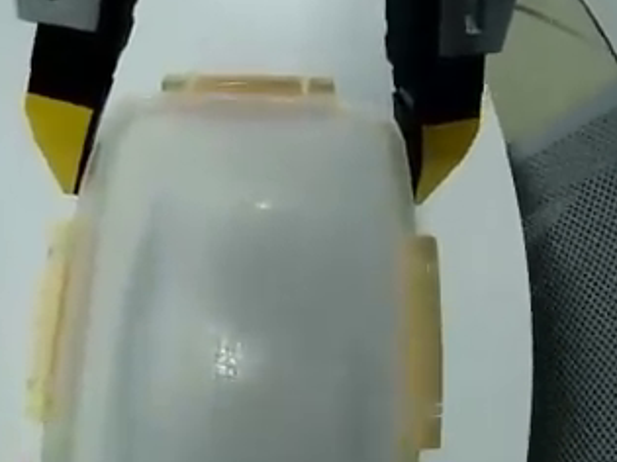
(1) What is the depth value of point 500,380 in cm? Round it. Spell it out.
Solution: Eighteen centimetres.
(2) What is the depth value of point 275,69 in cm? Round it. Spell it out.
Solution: Twenty-four centimetres.
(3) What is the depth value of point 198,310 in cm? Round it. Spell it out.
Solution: Sixteen centimetres.
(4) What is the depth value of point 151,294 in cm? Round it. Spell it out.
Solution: Sixteen centimetres.
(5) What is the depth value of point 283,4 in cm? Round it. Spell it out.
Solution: Twenty-seven centimetres.
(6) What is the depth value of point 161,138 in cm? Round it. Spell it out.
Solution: Seventeen centimetres.
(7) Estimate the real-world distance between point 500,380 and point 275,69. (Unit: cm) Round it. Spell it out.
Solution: Twenty-one centimetres.
